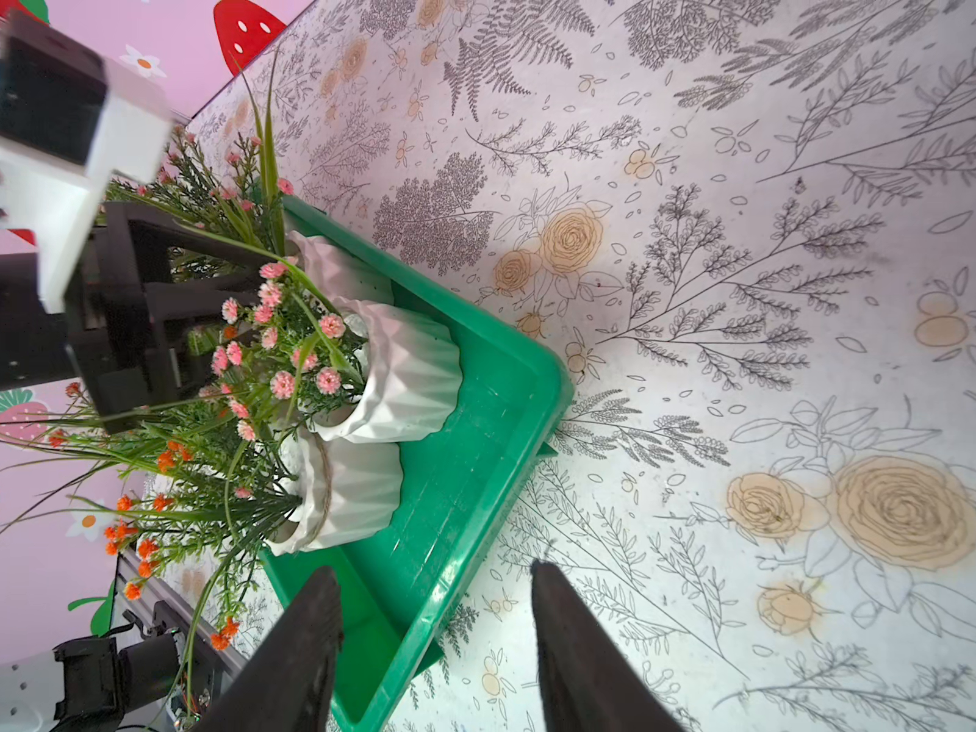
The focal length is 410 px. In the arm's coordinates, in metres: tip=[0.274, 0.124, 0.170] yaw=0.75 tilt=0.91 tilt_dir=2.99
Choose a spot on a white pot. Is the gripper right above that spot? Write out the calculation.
White pot: at (348, 484)
Where the gripper would land: (624, 514)
Offset right in the image ≈ -0.159 m
Offset up in the image ≈ 0.009 m
Image right, in the arm's axes = (cos(yaw), sin(yaw)) = (cos(0.75), sin(0.75)) = (0.732, 0.682)
Image up, in the arm's axes = (-sin(yaw), cos(yaw)) = (-0.682, 0.732)
Move = offset right × image right + offset up × image up = -0.159 × (0.732, 0.682) + 0.009 × (-0.682, 0.732) = (-0.123, -0.102) m
Goal = tip + move = (0.274, 0.124) + (-0.123, -0.102) = (0.151, 0.022) m
Distance to move = √((-0.123)² + (-0.102)²) = 0.160 m
Lined up (within 0.02 m)? 0.160 ≥ 0.02, so no
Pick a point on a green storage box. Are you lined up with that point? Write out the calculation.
Green storage box: at (404, 573)
Where the gripper would land: (624, 514)
Offset right in the image ≈ -0.159 m
Offset up in the image ≈ -0.054 m
Image right, in the arm's axes = (cos(yaw), sin(yaw)) = (cos(0.75), sin(0.75)) = (0.732, 0.682)
Image up, in the arm's axes = (-sin(yaw), cos(yaw)) = (-0.682, 0.732)
Move = offset right × image right + offset up × image up = -0.159 × (0.732, 0.682) + (-0.054) × (-0.682, 0.732) = (-0.080, -0.148) m
Goal = tip + move = (0.274, 0.124) + (-0.080, -0.148) = (0.194, -0.024) m
Distance to move = √((-0.080)² + (-0.148)²) = 0.168 m
Lined up (within 0.02 m)? 0.168 ≥ 0.02, so no
